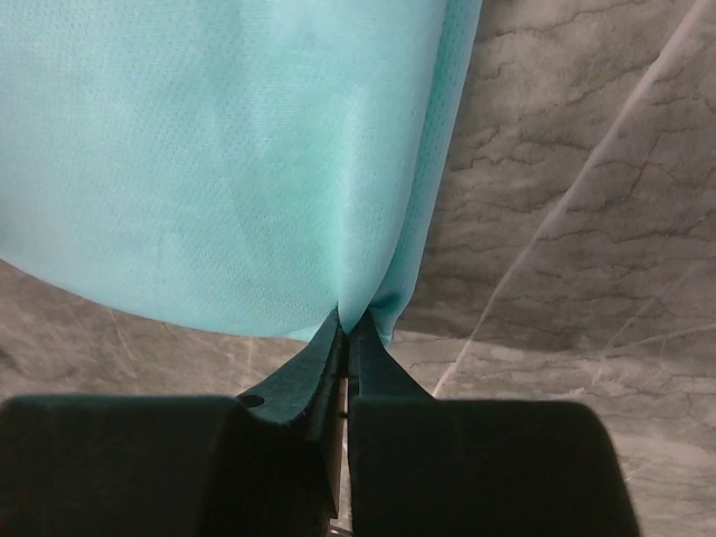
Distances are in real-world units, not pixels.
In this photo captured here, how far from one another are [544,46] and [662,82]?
0.02m

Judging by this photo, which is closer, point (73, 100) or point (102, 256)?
point (73, 100)

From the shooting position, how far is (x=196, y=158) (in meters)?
0.13

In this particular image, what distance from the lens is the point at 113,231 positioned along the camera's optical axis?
0.518 ft

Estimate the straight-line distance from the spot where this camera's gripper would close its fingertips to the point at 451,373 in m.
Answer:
0.04

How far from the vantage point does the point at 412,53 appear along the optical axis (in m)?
0.09

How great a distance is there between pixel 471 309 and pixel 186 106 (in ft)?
0.33

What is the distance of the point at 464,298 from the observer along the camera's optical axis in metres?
0.13

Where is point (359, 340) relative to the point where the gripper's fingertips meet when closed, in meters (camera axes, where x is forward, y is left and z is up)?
(-0.035, -0.003, -0.001)

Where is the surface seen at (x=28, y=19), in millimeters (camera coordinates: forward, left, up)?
(117, 91, 66)

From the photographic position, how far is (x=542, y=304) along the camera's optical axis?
0.12m

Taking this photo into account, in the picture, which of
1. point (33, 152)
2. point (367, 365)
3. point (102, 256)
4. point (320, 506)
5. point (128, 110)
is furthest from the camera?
point (102, 256)

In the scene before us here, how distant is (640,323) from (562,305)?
20 mm

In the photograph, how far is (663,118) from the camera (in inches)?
3.35

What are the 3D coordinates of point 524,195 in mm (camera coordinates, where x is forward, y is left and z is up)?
(105, -38, 17)

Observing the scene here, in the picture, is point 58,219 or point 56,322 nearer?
point 58,219

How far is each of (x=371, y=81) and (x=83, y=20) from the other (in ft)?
0.26

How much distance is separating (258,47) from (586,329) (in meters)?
0.11

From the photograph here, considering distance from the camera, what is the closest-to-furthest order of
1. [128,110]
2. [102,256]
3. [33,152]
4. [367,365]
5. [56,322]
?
[367,365] → [128,110] → [33,152] → [102,256] → [56,322]

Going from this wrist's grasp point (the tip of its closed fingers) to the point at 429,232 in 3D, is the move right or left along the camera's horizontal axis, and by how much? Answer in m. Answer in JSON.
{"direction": "right", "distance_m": 0.022}

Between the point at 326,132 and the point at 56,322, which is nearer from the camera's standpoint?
the point at 326,132

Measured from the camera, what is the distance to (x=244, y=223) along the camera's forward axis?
5.40 inches

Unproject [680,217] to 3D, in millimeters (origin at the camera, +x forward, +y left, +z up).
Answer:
(96, -69, 11)

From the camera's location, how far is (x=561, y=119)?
0.300 feet

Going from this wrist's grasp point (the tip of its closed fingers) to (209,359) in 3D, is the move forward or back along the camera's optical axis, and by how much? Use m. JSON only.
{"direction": "forward", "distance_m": 0.061}

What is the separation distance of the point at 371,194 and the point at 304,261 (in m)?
0.04

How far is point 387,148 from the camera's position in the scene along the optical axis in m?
0.11
